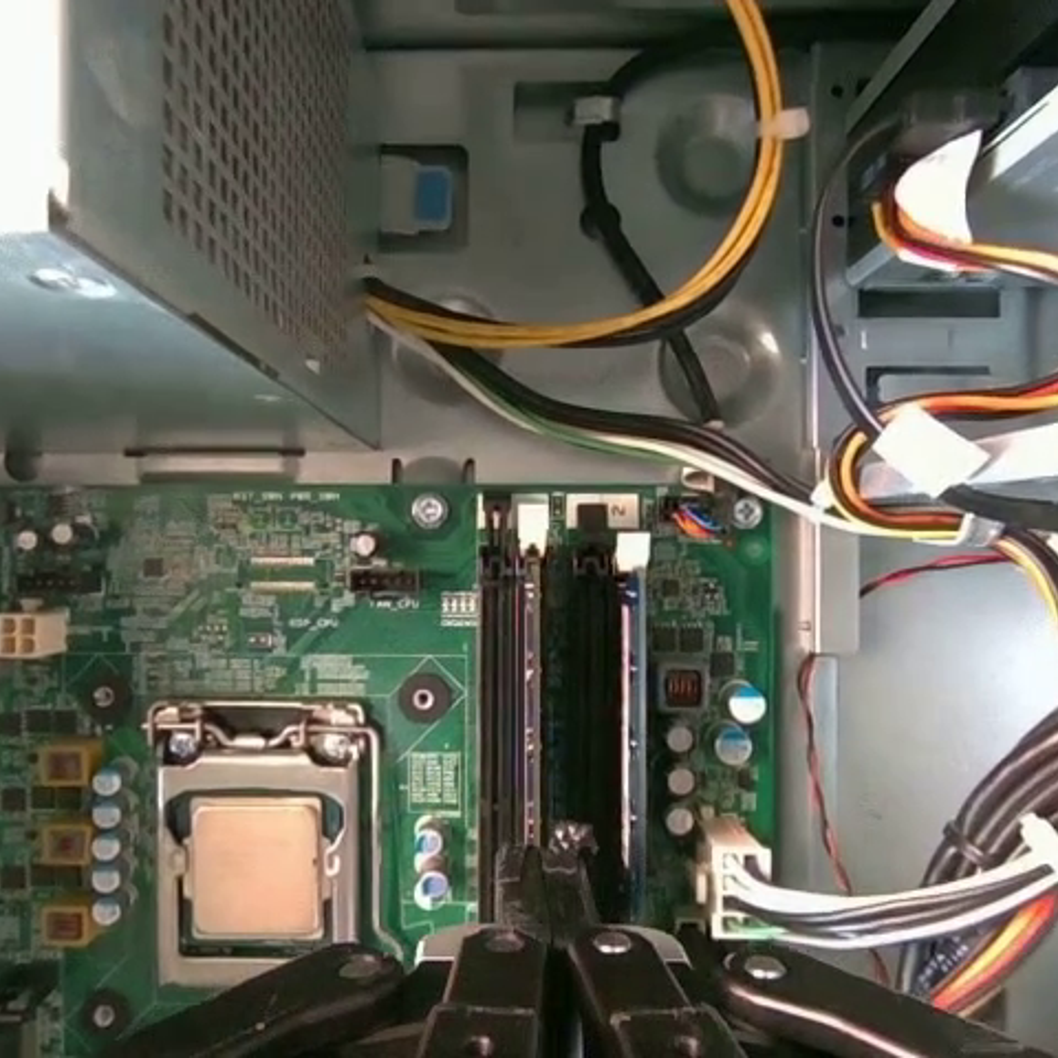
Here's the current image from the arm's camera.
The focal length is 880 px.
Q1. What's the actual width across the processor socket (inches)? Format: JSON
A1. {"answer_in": 1.2}

